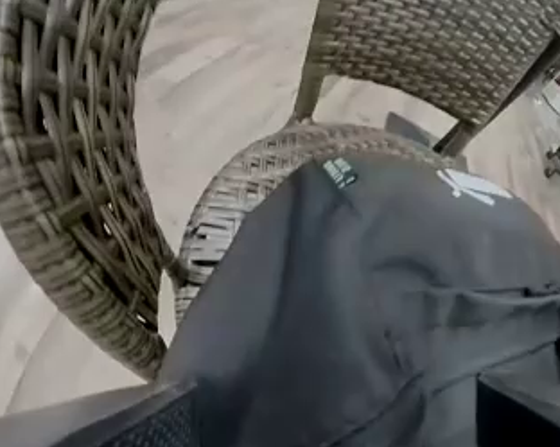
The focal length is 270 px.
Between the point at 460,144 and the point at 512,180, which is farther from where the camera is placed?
the point at 512,180

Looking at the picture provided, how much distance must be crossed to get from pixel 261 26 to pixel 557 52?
1212 mm

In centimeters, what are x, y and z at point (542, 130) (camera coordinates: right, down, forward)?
(236.4, -97.2, 173.1)

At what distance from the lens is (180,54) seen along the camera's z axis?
91.4 centimetres

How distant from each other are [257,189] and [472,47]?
289mm

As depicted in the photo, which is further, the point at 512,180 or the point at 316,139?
the point at 512,180

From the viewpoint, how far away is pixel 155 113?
2.524 ft

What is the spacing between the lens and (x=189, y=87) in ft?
2.769

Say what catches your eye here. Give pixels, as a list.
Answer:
- backpack (372,318)

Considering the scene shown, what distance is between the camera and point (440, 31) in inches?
9.07

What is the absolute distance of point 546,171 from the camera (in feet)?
4.292

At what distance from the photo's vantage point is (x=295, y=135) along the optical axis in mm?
282

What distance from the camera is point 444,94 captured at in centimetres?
28.1

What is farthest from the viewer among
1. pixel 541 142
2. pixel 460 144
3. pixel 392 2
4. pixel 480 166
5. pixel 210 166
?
pixel 541 142

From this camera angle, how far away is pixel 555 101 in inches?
97.01

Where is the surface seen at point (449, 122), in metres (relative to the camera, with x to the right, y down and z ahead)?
(0.791, -0.514, 1.111)

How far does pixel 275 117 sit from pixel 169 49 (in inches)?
19.69

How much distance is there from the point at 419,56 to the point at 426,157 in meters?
0.128
